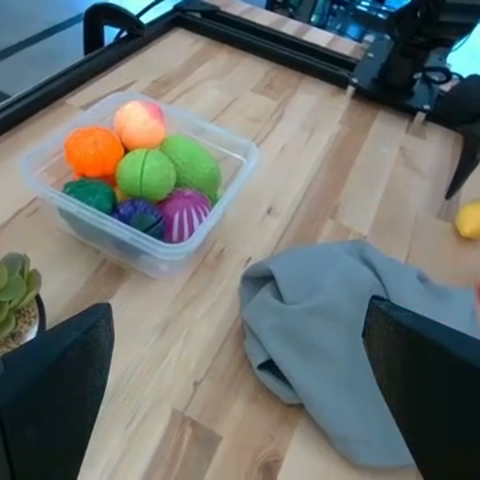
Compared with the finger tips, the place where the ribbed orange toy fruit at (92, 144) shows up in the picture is higher.
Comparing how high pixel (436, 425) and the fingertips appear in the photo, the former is lower.
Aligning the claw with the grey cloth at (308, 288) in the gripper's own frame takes 76 millimetres right and 91 millimetres down.
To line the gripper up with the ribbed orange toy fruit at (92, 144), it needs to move 101 millimetres left.
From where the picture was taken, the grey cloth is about 335 millimetres away.
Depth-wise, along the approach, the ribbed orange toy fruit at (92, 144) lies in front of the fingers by 285 millimetres.
